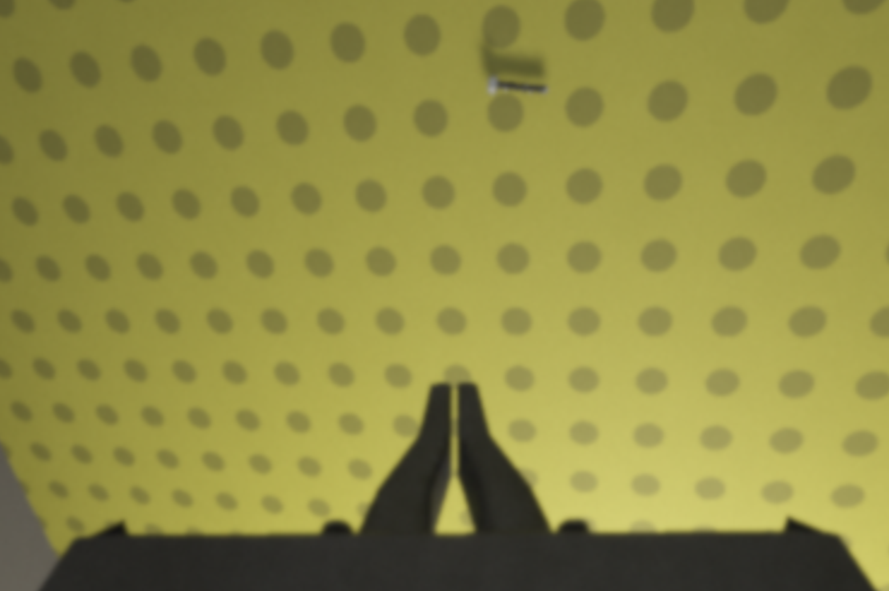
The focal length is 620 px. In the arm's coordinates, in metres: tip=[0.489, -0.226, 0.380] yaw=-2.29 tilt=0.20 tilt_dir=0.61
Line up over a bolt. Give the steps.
Bolt: pixel (512, 87)
Where the gripper would land: (541, 154)
Error right in the image ≈ -0.019 m
Error up in the image ≈ 0.041 m
Image right, in the arm's axes = (cos(yaw), sin(yaw)) = (cos(-2.29), sin(-2.29)) = (-0.659, -0.752)
Image up, in the arm's axes = (-sin(yaw), cos(yaw)) = (0.752, -0.659)
Move = error right × image right + error up × image up = -0.019 × (-0.659, -0.752) + 0.041 × (0.752, -0.659) = (0.043, -0.013) m
Target = tip + move = (0.489, -0.226) + (0.043, -0.013) = (0.532, -0.239) m
Distance to move = √(0.043² + (-0.013)²) = 0.045 m
Lined up before moving (within 0.02 m)? 0.045 ≥ 0.02, so no
